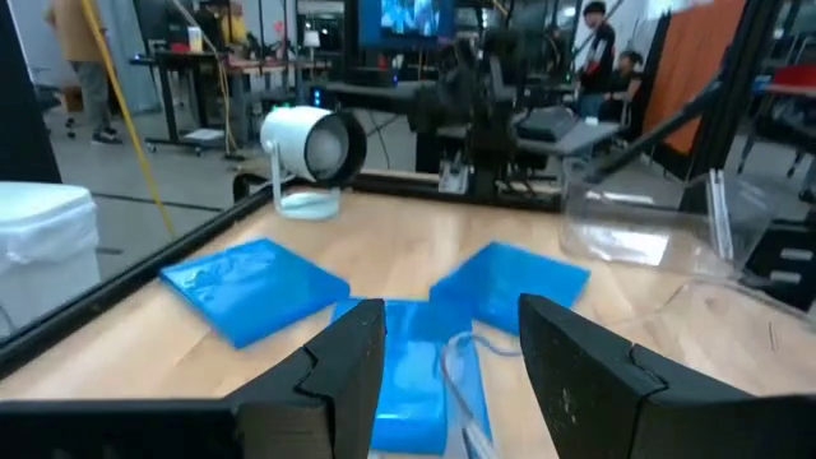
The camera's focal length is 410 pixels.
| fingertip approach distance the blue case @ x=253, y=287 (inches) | 11.9 |
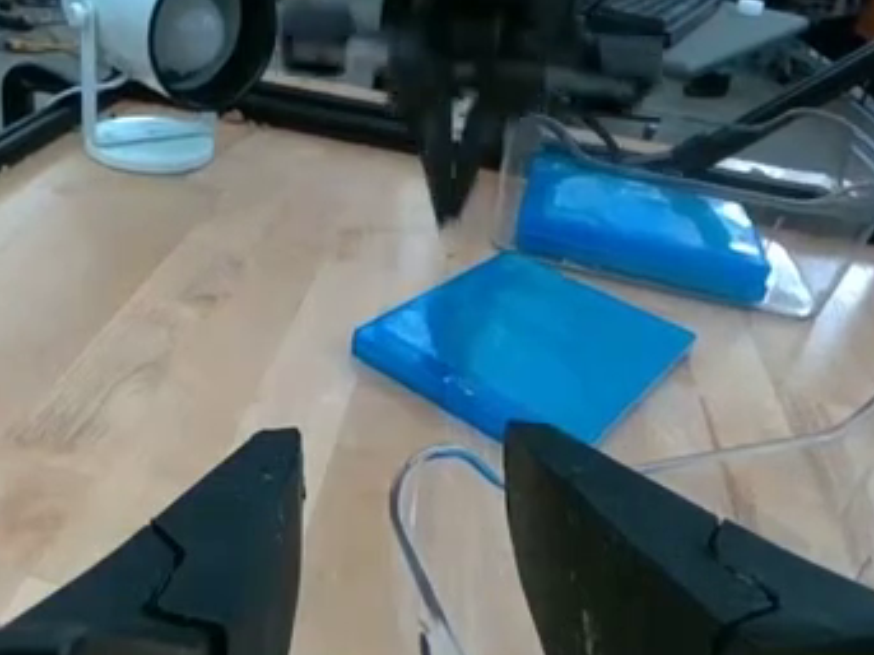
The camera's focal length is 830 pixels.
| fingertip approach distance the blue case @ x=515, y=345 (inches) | 13.3 |
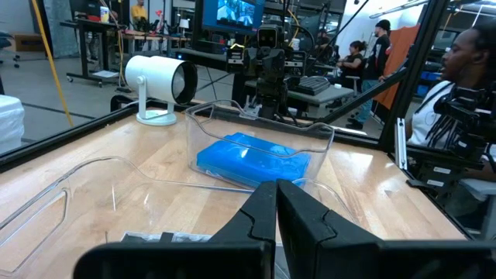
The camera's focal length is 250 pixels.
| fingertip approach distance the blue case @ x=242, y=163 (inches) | 12.3 |
